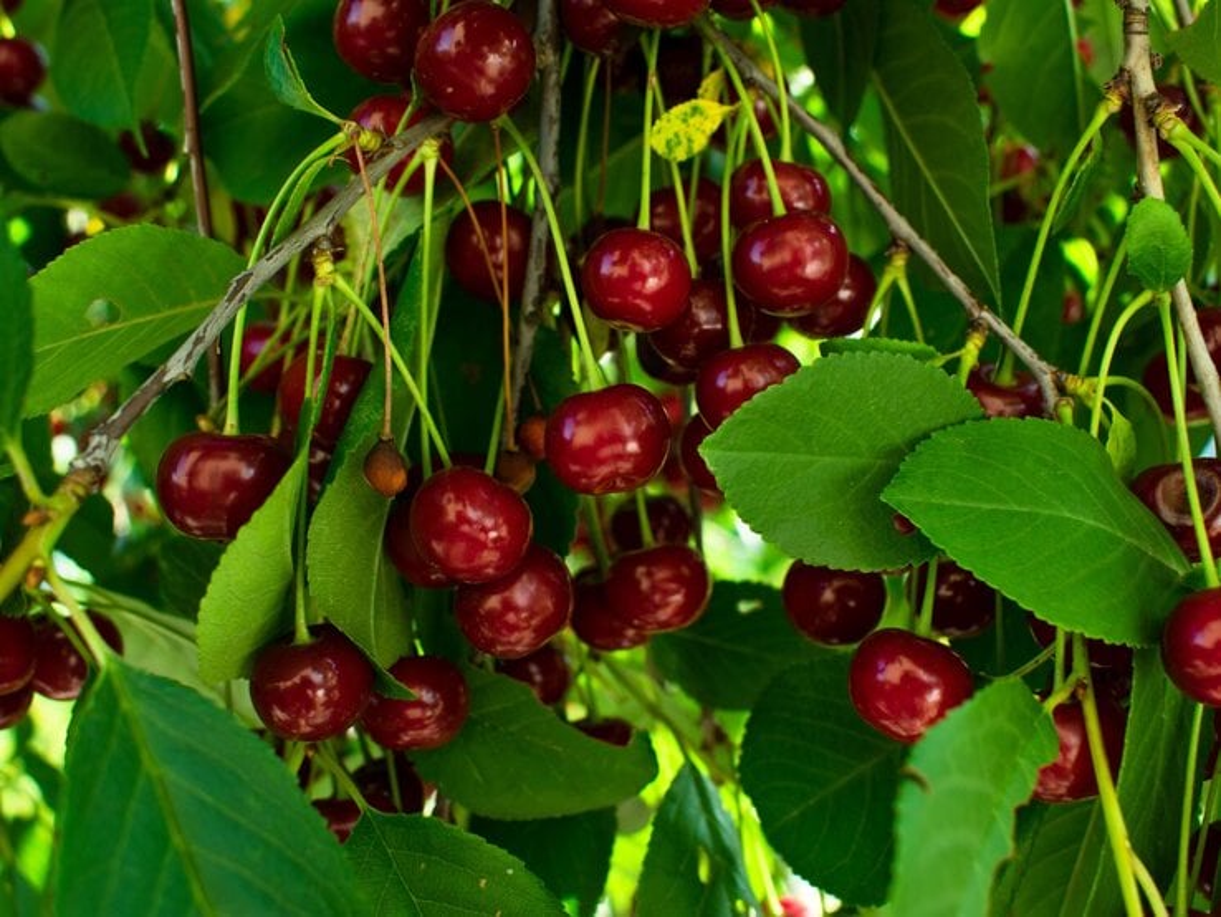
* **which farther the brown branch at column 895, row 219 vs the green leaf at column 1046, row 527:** brown branch
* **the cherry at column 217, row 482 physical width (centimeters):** 2
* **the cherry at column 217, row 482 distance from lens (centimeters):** 32
